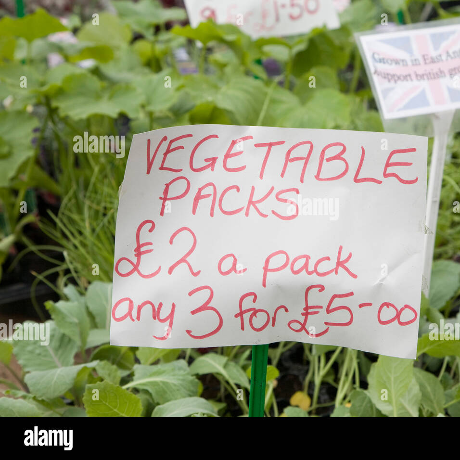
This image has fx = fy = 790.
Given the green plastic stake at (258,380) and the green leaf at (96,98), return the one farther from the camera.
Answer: the green leaf
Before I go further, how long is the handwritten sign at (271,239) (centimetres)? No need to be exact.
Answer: ~28 cm
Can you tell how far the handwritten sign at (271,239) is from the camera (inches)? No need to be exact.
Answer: ~29 in
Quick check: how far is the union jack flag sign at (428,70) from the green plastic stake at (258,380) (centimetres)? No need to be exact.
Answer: ~41 cm
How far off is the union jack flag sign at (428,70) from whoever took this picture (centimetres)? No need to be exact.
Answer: ~91 cm
